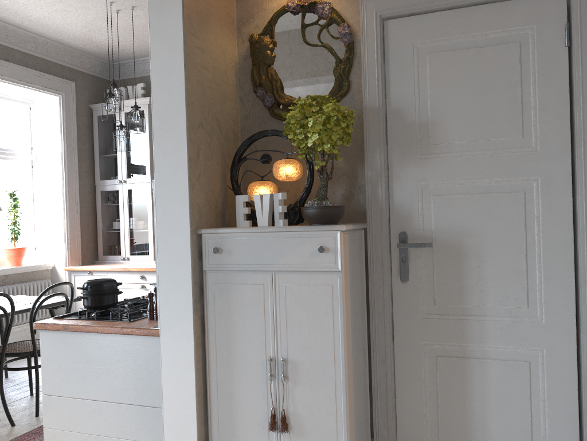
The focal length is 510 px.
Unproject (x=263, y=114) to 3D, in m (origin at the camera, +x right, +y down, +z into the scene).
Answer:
(-0.26, -0.53, 2.52)

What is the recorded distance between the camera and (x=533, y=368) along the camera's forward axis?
2.11 m

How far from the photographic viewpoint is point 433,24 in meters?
2.22

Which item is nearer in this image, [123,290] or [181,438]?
[181,438]

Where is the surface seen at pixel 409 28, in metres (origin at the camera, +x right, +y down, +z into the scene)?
(0.41, -0.85, 2.25)

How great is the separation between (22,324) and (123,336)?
3812mm

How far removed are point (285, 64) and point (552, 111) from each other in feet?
4.02

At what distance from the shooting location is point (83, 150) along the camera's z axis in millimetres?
6021

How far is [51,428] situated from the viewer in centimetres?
249

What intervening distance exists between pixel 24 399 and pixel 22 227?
684 cm

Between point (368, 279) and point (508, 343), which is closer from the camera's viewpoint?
point (508, 343)

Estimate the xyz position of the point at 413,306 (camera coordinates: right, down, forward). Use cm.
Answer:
(44, 39, 227)

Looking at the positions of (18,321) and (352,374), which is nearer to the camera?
(352,374)

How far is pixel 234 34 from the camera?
8.36 ft

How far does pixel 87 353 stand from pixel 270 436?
981 millimetres

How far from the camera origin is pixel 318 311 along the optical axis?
6.57 ft

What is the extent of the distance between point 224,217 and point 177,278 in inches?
15.3

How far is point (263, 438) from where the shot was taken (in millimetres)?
2092

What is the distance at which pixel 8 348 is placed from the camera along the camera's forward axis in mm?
3728

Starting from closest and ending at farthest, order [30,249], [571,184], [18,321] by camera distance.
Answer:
[571,184]
[18,321]
[30,249]

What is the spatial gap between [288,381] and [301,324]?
0.24 metres

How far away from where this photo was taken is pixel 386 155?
7.51 feet

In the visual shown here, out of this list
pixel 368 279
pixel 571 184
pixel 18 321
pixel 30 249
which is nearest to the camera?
pixel 571 184
